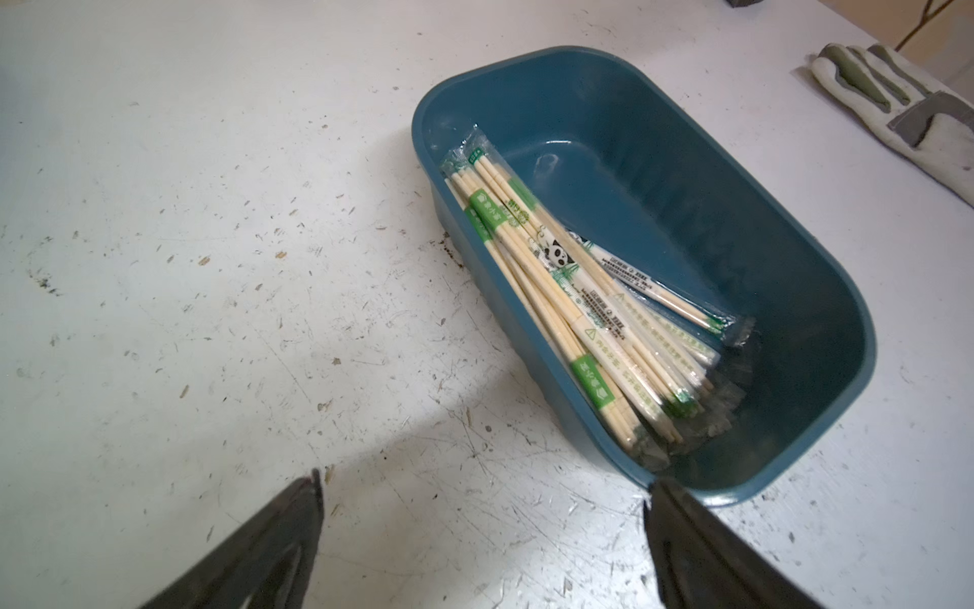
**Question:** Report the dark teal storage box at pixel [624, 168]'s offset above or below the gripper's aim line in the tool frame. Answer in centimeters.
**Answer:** 5.4 up

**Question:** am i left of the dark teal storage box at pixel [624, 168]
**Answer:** Yes

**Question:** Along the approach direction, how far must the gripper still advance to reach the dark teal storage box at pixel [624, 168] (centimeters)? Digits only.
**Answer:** 22.3

